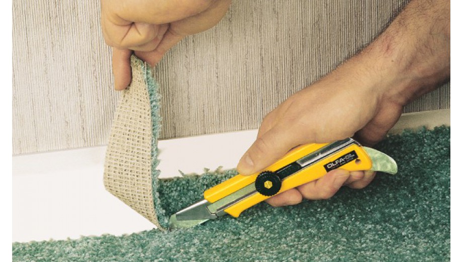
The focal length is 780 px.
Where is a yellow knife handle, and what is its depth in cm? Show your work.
Pixel: (289, 180)
Opposite edges: (206, 199), (364, 151)
Apparent size = √((364 − 206)² + (199 − 151)²) = 165 px
True size ≈ 12.8 cm
Depth = focal length × true size ÷ apparent size = 780 × 12.8 ÷ 165 = 60.5 cm
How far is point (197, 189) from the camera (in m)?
0.65
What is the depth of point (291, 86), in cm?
67.3
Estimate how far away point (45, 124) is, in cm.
64.3
